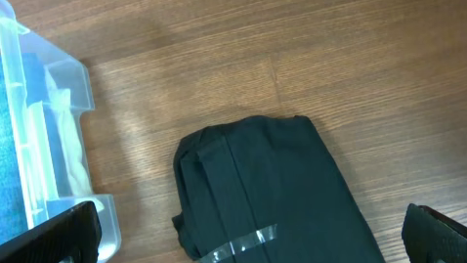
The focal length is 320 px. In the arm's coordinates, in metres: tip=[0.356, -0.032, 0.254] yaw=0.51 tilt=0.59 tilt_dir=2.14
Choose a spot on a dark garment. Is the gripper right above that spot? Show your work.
Dark garment: pixel (258, 176)
Going straight down, the gripper lands at: (267, 173)
Offset right in the picture ≈ -0.010 m
Offset up in the picture ≈ -0.004 m
Picture right, in the arm's axes = (cos(yaw), sin(yaw)) = (cos(0.51), sin(0.51)) = (0.873, 0.488)
Picture up, in the arm's axes = (-sin(yaw), cos(yaw)) = (-0.488, 0.873)
Move = offset right × picture right + offset up × picture up = -0.010 × (0.873, 0.488) + (-0.004) × (-0.488, 0.873) = (-0.007, -0.008) m
New position = tip + move = (0.356, -0.032) + (-0.007, -0.008) = (0.349, -0.040) m
Length of the move = √((-0.007)² + (-0.008)²) = 0.011 m
Lined up (within 0.02 m)? 0.011 < 0.02, so yes
